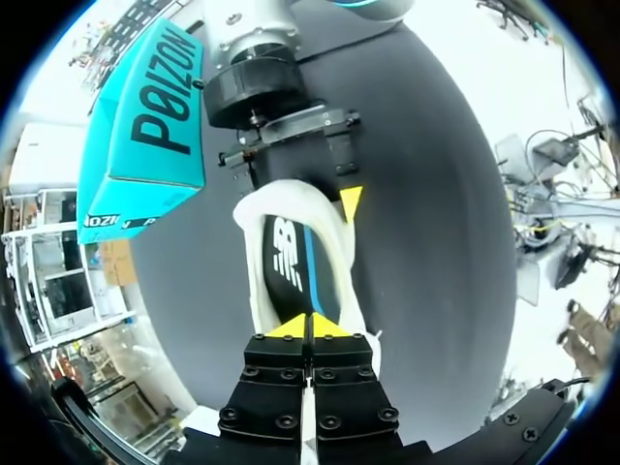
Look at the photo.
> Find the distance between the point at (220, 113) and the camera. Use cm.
10.4 centimeters.
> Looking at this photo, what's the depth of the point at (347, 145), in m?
0.164 meters.
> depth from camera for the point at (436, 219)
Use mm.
192 millimeters.
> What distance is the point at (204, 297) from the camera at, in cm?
28.5 centimeters.
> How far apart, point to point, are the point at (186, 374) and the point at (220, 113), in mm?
527 millimeters.
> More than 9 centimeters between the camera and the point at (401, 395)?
Yes.
